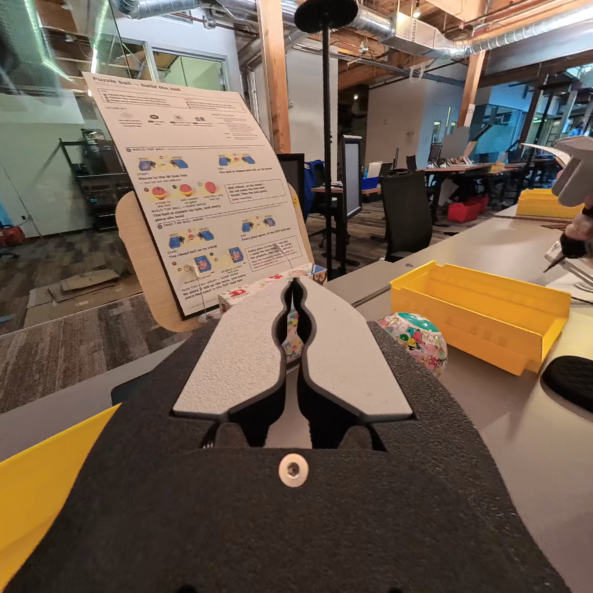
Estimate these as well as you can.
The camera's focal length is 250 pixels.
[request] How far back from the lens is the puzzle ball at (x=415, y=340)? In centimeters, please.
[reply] The puzzle ball at (x=415, y=340) sits about 37.6 cm away.
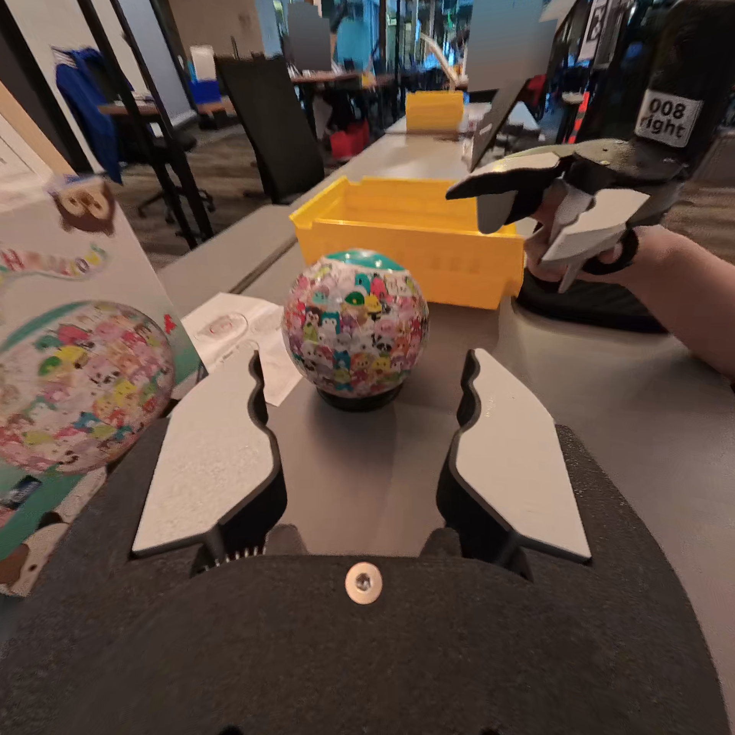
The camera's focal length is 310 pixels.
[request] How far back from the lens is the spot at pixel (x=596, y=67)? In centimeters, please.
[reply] The spot at pixel (x=596, y=67) sits about 126.1 cm away.
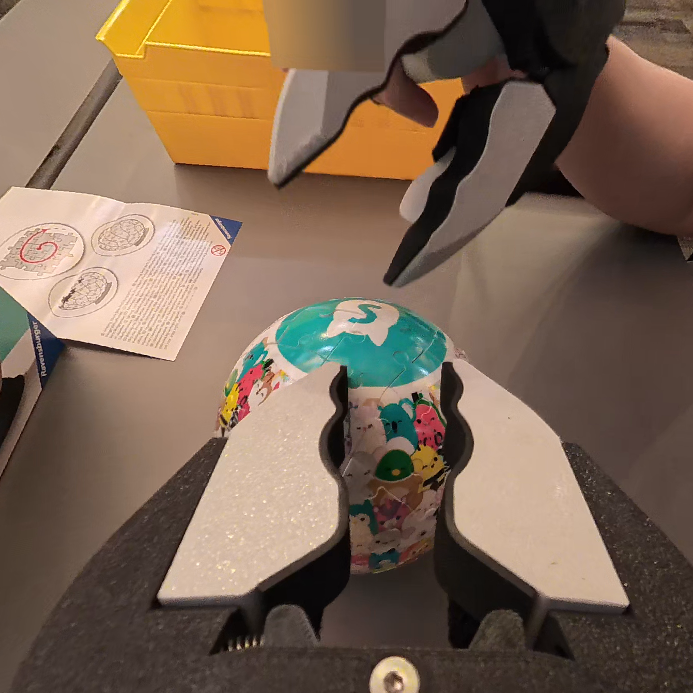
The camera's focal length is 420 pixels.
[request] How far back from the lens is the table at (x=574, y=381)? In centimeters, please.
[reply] The table at (x=574, y=381) sits about 28.8 cm away.
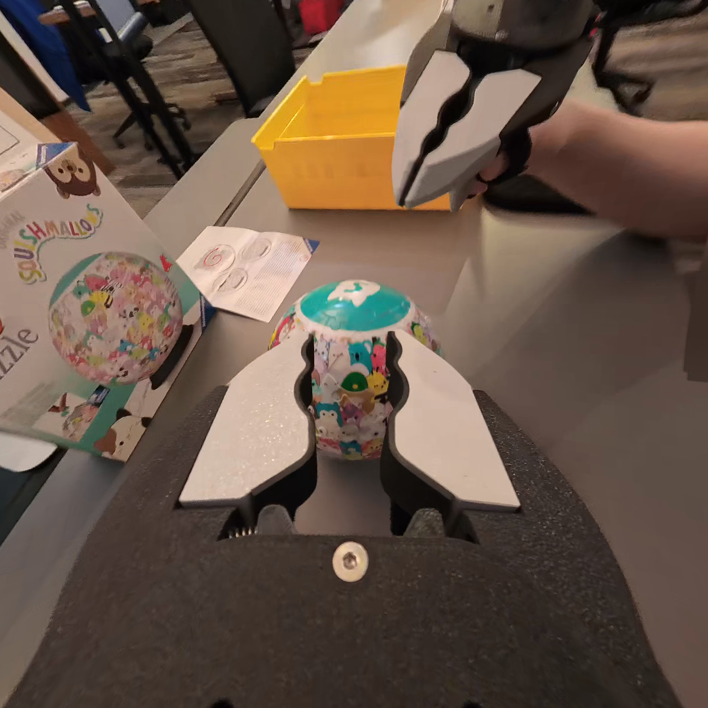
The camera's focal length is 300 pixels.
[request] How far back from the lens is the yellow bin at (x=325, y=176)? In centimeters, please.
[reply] The yellow bin at (x=325, y=176) sits about 40.5 cm away.
